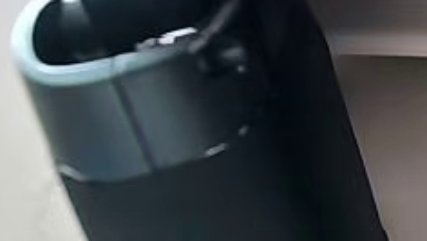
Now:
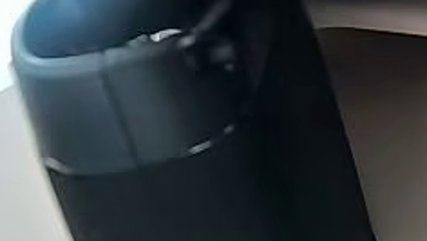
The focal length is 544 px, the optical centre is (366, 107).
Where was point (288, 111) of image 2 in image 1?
on the gripper
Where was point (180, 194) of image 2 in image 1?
on the gripper
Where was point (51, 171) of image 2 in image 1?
on the gripper
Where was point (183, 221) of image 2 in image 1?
on the gripper
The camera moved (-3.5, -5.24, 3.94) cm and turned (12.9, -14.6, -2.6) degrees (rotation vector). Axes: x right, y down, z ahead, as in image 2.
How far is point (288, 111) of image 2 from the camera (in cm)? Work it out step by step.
In image 1: it moves with the camera, so can't triangulate
Depth ≈ 6.1 cm
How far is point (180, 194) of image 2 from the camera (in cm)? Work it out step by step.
In image 1: it moves with the camera, so can't triangulate
Depth ≈ 5.8 cm
